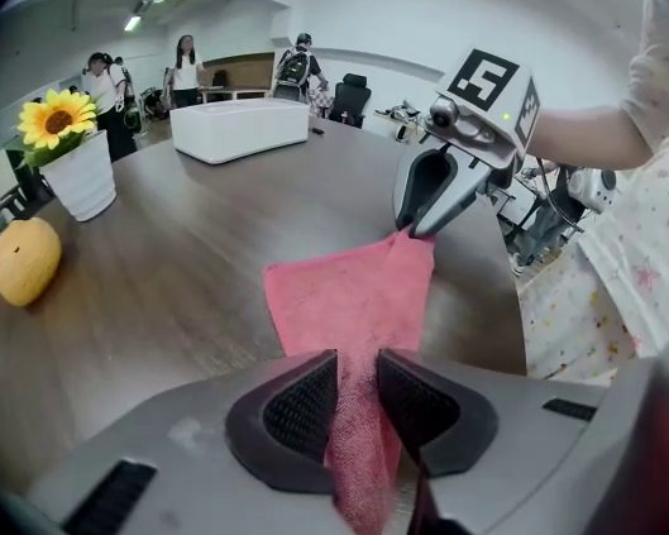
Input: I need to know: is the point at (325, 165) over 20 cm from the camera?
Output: yes
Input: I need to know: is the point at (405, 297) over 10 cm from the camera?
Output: yes
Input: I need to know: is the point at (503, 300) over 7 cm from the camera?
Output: yes
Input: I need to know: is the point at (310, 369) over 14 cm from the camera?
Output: no
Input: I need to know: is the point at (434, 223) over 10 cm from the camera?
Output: yes
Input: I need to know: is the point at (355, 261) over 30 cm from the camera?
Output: no
